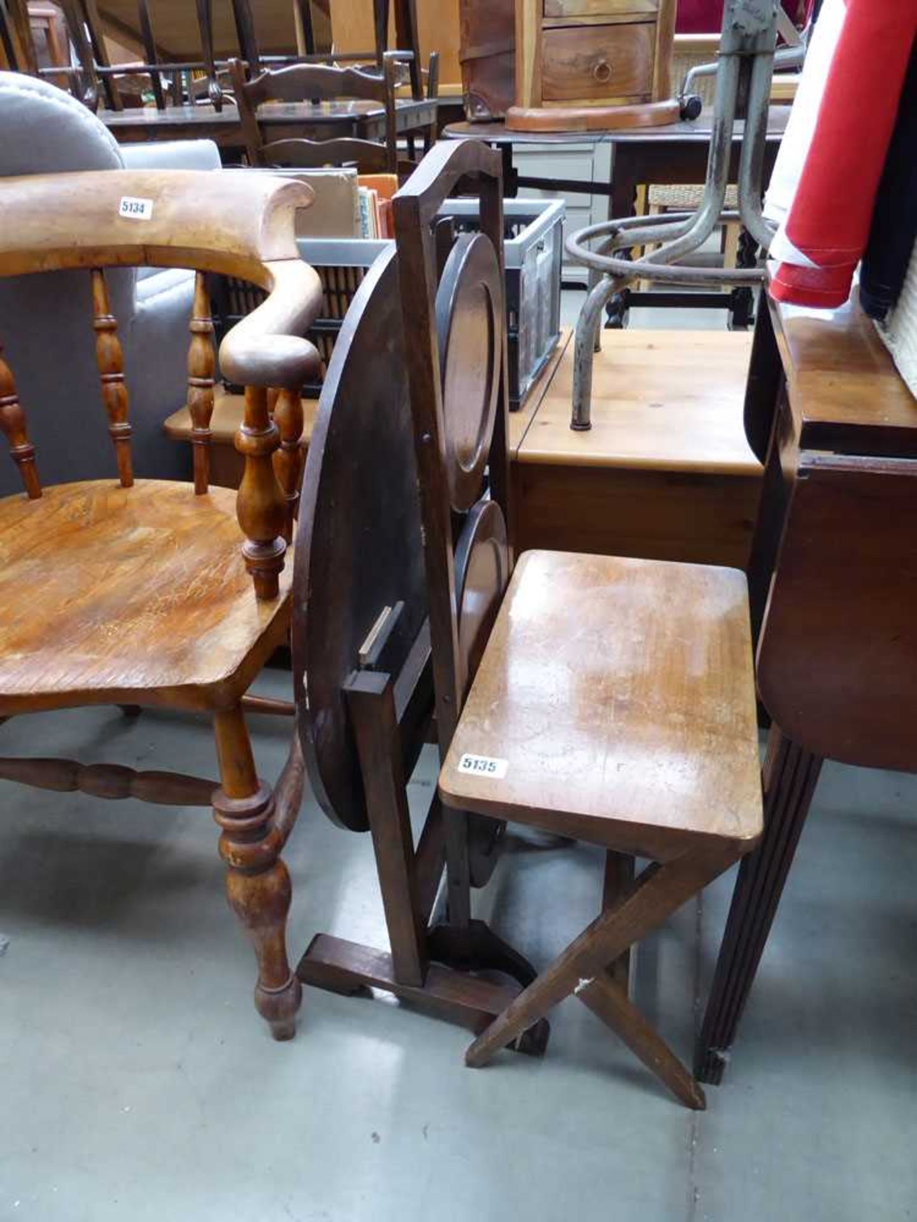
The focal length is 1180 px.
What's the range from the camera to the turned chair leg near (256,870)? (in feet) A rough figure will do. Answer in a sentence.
The turned chair leg near (256,870) lies at roughly 4 feet from the camera.
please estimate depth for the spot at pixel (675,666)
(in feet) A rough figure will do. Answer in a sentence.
Seen from the camera, the spot at pixel (675,666) lies at a depth of 4 feet.
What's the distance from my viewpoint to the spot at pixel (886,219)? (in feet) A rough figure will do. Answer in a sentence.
From the lens, the spot at pixel (886,219) is about 3 feet away.
